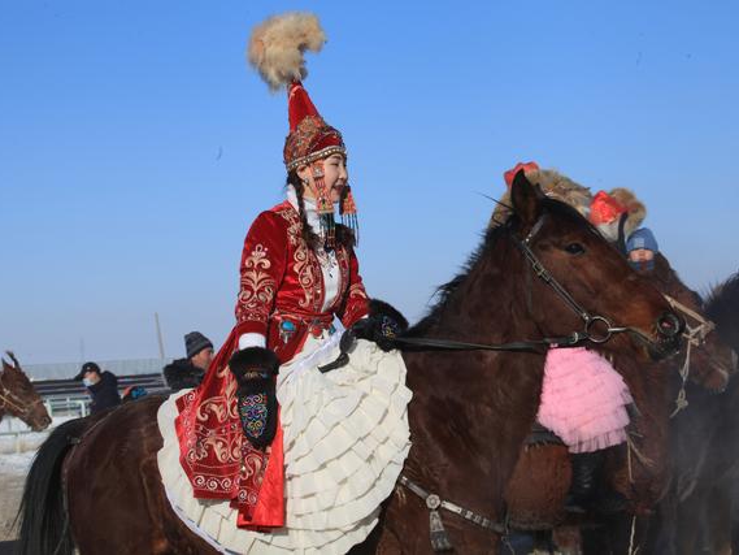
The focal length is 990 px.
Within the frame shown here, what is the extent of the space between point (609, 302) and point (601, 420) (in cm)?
267

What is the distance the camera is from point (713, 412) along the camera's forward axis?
27.5ft

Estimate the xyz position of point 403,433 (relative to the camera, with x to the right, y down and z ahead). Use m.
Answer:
(0.16, 0.72, 4.59)

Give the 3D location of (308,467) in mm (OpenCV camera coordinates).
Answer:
(-282, 876, 4568)

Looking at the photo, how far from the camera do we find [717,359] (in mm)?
7885

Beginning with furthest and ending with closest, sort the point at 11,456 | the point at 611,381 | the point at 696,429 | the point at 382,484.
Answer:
the point at 11,456 → the point at 696,429 → the point at 611,381 → the point at 382,484

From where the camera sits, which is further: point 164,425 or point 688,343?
point 688,343

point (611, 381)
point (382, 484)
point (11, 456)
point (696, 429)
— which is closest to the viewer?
point (382, 484)

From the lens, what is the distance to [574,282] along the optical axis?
176 inches

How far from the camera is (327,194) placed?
5.13 metres

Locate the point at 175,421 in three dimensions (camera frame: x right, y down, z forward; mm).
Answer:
(-1010, 753, 5175)

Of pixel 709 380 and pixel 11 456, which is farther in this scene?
pixel 11 456

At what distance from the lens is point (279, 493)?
457cm

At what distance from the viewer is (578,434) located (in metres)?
6.92

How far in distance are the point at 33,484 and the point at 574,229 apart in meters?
3.50

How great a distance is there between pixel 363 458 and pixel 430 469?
0.34 metres

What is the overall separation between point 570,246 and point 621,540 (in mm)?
4036

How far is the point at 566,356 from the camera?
22.8ft

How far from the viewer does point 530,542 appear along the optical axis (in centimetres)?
1169

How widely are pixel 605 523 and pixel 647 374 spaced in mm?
1185

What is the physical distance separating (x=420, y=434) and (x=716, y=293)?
5.25m

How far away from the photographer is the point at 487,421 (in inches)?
182

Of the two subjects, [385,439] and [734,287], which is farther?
[734,287]
